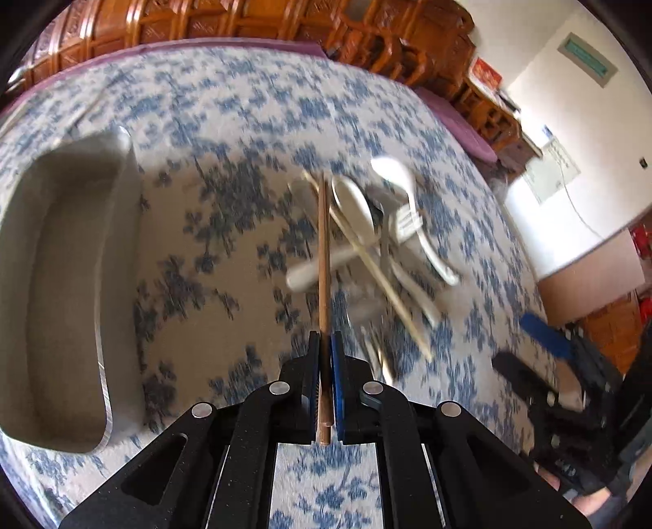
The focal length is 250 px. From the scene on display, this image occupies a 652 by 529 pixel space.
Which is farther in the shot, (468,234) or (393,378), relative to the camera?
(468,234)

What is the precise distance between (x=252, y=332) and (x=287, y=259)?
0.195ft

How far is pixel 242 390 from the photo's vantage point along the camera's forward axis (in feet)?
0.443

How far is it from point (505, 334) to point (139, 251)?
38.0 centimetres

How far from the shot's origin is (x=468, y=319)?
0.745ft

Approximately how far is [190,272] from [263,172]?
0.373ft

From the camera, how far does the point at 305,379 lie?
8.5 centimetres

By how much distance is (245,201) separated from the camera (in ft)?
0.622

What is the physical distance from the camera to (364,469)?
0.136 m

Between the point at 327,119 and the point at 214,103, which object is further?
the point at 327,119

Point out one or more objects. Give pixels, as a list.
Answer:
- chopstick [324,260]

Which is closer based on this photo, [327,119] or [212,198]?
[212,198]

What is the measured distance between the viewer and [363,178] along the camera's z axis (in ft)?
0.834

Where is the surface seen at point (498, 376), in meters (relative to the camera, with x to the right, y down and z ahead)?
(0.192, 0.111, 0.214)

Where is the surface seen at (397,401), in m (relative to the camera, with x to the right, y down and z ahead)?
(0.023, 0.040, 0.071)

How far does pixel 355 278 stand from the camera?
0.197 m

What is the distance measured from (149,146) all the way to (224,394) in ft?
0.769

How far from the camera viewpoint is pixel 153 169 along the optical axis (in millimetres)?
170
